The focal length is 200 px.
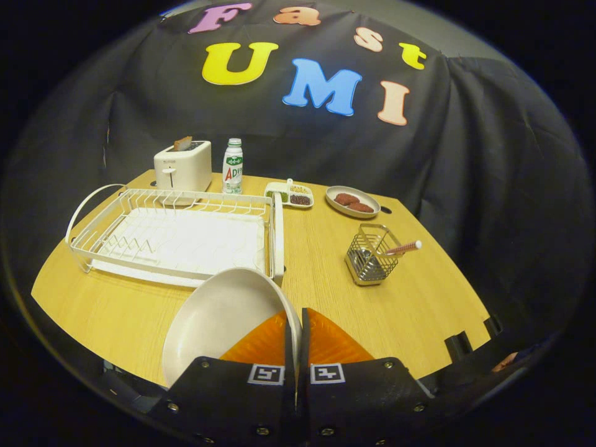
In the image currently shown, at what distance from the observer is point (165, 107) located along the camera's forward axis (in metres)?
0.602

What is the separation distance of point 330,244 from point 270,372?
0.416m

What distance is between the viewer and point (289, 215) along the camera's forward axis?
563 millimetres

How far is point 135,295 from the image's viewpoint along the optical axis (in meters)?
0.237

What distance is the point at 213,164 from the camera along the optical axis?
2.722ft

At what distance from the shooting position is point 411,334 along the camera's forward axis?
24.1 cm

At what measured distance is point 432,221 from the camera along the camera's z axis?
3.167 feet

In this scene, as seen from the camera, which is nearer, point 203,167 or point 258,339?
point 258,339

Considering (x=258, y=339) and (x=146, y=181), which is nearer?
(x=258, y=339)

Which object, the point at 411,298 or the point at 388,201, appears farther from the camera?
the point at 388,201

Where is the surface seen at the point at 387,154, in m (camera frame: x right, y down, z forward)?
(0.452, -0.408, 0.917)

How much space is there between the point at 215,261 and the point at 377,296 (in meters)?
0.300

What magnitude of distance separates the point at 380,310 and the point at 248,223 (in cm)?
34.1

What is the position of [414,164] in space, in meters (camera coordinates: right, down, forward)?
(0.636, -0.378, 0.945)

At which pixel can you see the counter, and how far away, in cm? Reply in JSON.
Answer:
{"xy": [333, 273], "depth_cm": 37.3}

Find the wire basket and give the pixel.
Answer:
(370, 256)

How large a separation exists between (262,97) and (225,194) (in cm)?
60.6

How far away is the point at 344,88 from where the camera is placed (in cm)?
72.4

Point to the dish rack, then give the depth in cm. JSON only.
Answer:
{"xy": [172, 236], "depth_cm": 37.0}

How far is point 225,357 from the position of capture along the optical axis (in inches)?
2.88
